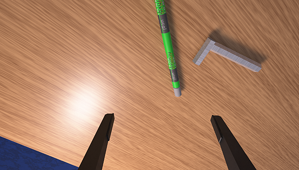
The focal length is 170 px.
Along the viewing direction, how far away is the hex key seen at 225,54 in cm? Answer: 16.6
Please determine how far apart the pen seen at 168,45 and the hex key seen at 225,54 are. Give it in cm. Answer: 5.9
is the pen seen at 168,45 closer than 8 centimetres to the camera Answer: no
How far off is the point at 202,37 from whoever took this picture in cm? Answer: 16.5
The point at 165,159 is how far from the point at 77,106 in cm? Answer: 17.1
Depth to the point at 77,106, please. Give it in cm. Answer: 21.8
